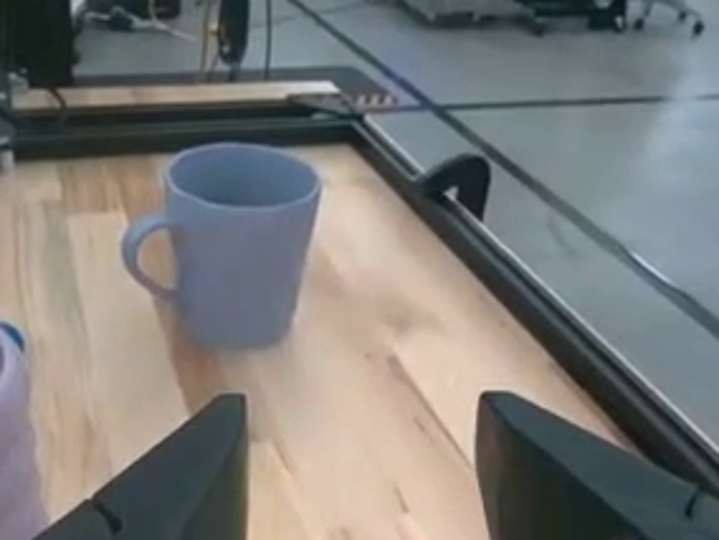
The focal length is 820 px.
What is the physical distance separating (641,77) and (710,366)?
8.227 ft

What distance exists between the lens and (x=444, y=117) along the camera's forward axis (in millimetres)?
3509

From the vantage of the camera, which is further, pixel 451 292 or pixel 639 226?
pixel 639 226

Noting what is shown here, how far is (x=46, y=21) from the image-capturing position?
3.262 feet

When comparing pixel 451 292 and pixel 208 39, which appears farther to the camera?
pixel 208 39

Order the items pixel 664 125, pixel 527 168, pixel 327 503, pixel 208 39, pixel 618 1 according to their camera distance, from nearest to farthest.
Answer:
1. pixel 327 503
2. pixel 208 39
3. pixel 527 168
4. pixel 664 125
5. pixel 618 1

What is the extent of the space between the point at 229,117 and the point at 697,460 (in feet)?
1.719

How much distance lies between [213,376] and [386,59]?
382.9 cm

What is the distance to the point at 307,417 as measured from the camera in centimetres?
44.1

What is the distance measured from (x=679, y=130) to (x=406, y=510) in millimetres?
3618

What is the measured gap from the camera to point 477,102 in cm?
370.6

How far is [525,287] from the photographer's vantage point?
0.563 meters

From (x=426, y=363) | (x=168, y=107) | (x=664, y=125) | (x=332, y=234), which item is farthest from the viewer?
(x=664, y=125)

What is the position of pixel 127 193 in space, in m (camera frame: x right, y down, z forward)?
(-0.186, -0.061, 0.643)

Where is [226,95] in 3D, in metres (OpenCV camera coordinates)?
(-0.138, -0.179, 0.833)

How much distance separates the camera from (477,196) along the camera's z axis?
69.8 centimetres

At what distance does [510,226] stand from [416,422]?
232.0 centimetres

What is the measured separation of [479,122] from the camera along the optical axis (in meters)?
3.488

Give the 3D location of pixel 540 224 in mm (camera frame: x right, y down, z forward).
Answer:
(583, -149, 2760)

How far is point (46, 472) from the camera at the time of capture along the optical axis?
379 millimetres

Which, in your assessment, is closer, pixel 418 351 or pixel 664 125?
pixel 418 351

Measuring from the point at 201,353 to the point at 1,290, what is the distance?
0.144m

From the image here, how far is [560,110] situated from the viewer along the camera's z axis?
3.755 meters
